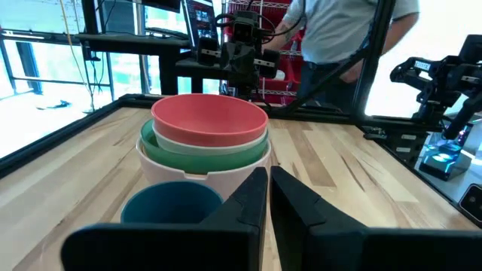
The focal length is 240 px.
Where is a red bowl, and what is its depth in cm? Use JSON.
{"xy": [199, 120], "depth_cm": 38.1}
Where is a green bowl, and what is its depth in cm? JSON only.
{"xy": [196, 165], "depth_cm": 26.8}
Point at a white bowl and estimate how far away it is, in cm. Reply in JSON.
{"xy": [175, 147], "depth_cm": 26.5}
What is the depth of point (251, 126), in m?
0.354
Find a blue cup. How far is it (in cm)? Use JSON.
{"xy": [179, 202], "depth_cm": 23.2}
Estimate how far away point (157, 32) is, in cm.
98.6
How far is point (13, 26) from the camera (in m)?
2.072
